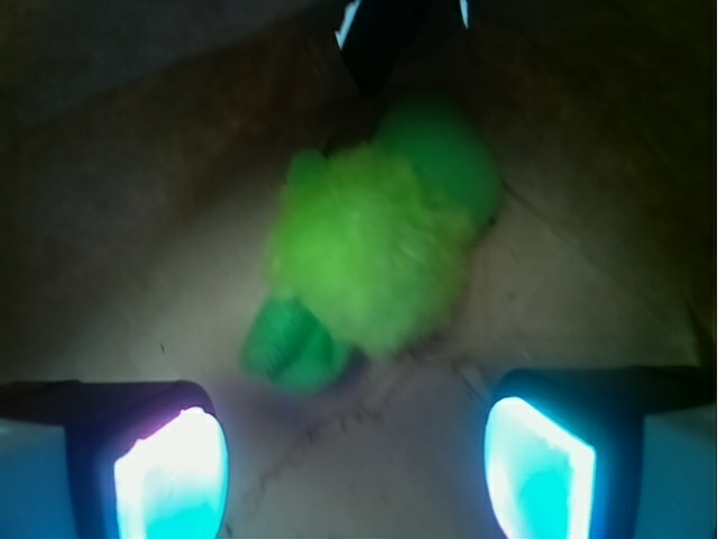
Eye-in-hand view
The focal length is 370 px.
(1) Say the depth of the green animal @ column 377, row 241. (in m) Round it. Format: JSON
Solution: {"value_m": 0.07}
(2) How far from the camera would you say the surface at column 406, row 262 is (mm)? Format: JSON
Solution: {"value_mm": 66}
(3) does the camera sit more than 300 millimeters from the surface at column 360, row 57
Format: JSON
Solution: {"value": false}
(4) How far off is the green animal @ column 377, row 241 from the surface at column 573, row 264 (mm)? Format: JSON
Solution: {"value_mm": 72}
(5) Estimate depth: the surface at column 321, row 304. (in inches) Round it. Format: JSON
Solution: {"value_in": 3}
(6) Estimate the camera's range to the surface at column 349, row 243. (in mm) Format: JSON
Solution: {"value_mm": 66}
